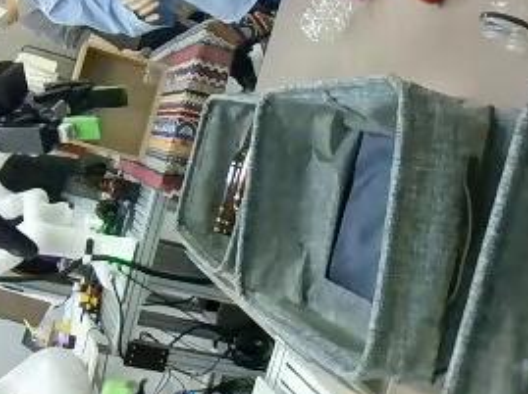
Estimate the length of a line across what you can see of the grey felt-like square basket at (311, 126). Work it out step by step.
Actual size ≈ 21.9 cm
Edges: (327, 367), (380, 80)
Size in the image = √((380 − 327)² + (367 − 80)²) = 292 px
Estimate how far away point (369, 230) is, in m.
0.678
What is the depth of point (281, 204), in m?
0.744
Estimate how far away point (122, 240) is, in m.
2.451
